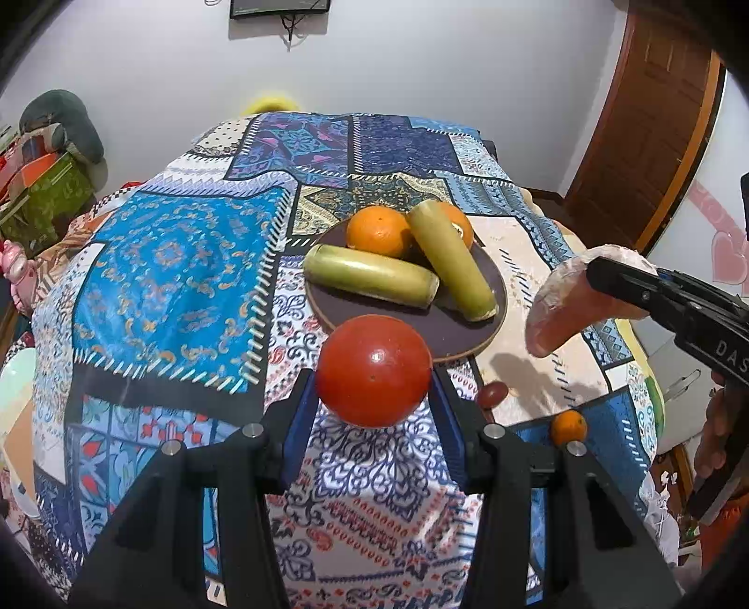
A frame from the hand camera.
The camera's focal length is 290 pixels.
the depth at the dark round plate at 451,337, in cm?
approximately 23.6 centimeters
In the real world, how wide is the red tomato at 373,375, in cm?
approximately 4.4 centimeters
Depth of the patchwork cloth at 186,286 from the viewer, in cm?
approximately 21.7 centimeters
